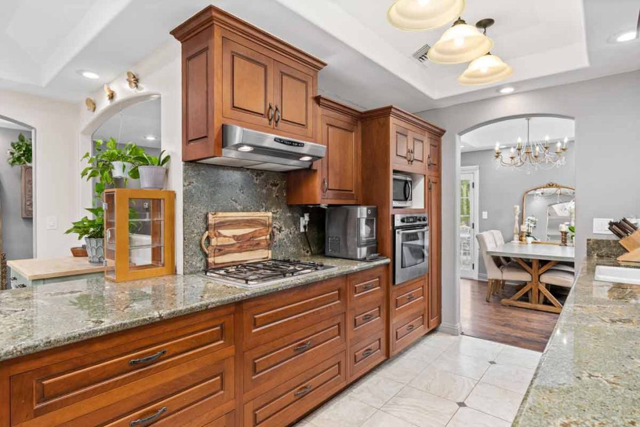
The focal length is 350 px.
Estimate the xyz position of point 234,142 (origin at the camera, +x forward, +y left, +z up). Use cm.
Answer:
(186, 45, 37)

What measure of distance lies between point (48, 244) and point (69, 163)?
82 centimetres

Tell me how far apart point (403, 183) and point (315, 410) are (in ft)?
6.40

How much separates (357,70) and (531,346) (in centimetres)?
299

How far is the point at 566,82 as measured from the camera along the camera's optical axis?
3.00 meters

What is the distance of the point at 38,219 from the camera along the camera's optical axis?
11.0 feet

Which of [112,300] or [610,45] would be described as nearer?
[112,300]

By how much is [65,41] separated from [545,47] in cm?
362

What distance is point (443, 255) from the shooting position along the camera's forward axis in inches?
146

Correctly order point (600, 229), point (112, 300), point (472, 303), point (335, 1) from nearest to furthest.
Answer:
point (112, 300) → point (335, 1) → point (600, 229) → point (472, 303)

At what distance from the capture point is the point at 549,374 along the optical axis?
770mm

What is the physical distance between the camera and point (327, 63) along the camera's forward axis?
8.43 ft

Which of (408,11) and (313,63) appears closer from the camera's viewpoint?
(408,11)

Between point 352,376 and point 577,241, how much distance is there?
218 cm

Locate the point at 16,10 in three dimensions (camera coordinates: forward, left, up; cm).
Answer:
(223, 193, 129)

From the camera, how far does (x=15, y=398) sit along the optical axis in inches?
42.6

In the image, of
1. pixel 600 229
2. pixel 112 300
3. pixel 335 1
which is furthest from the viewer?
pixel 600 229

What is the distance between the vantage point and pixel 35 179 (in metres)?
3.36

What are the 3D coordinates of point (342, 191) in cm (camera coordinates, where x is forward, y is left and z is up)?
(287, -19, 18)

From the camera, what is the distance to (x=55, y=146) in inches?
135

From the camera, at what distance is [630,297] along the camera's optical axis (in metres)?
1.46

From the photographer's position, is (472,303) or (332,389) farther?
(472,303)

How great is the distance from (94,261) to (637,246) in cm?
373
